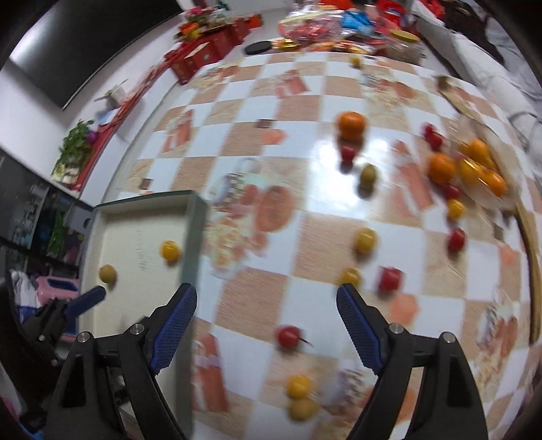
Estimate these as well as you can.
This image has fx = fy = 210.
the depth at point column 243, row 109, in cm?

28.8 cm

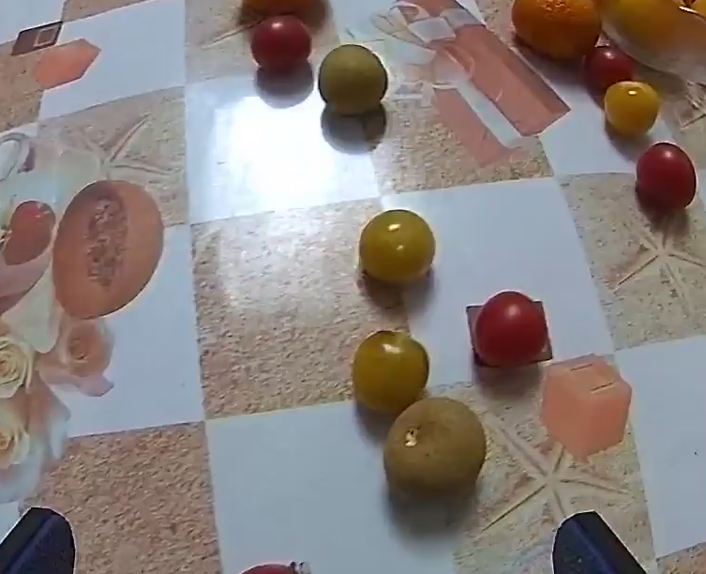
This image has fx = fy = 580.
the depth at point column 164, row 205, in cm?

18.9 cm

